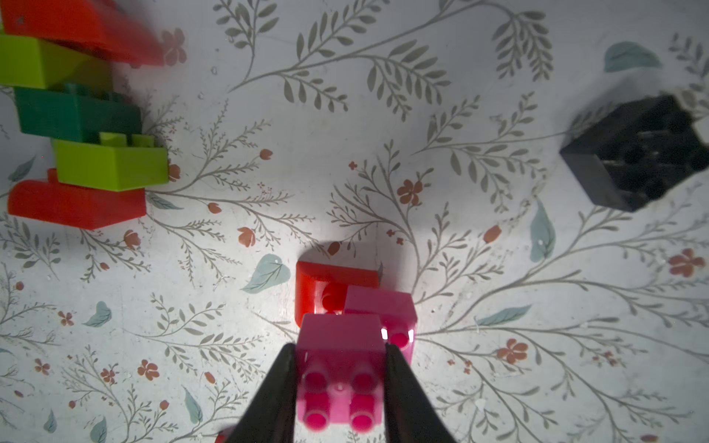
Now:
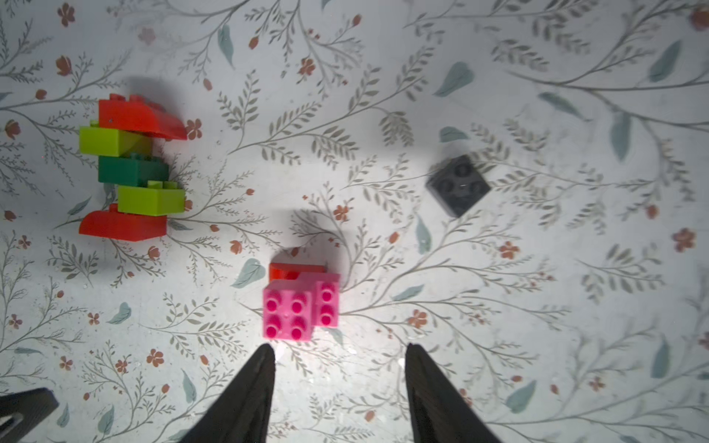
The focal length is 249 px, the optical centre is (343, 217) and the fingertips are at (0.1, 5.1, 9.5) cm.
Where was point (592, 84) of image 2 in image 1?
out of view
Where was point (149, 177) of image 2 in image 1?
[102, 127]
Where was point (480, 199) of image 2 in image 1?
[685, 178]
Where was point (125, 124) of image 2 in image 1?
[46, 29]
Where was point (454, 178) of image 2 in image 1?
[643, 139]
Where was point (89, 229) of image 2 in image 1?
[20, 207]
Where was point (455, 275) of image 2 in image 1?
[585, 295]
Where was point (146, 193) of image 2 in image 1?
[97, 154]
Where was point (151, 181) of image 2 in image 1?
[106, 133]
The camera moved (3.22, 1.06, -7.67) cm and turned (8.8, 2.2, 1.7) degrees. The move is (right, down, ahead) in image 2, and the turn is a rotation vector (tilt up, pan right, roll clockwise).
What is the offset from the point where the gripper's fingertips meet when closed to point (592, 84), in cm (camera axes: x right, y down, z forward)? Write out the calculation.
In image 1: out of view, so can't triangulate
Depth by eye ≈ 18.9 cm
Right of the camera ≈ 19.0 cm
Down from the camera ≈ -9.4 cm
From the fingertips = (right, down, depth) - fingertips = (19.0, -9.4, 18.9) - (0.1, 5.1, 9.5) = (18.9, -14.5, 9.4) cm
Is that point where the fingertips would close? no
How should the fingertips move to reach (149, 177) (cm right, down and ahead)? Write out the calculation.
In image 1: (102, 127)
Lens distortion: small
With the camera's turn undone = (102, 127) rotated by (-8.8, -2.2, -1.7) degrees = (91, 173)
Shift in x = 91 - 149 = -58 px
Pixels from centre = 91 - 343 = -252 px
Depth = (focal length · move right - pixels from centre · move ahead) / shift = (249 · 3.22 - (-252) · (-7.67)) / (-58) = (801.78 - 1932.84) / (-58) = -1131.06 / (-58) = 19.5 cm
Right of the camera ≈ -15.3 cm
Down from the camera ≈ -2.9 cm
From the fingertips = (right, down, depth) - fingertips = (-15.3, -2.9, 19.5) - (0.1, 5.1, 9.5) = (-15.4, -8.0, 10.0) cm
Is that point where the fingertips would close? no
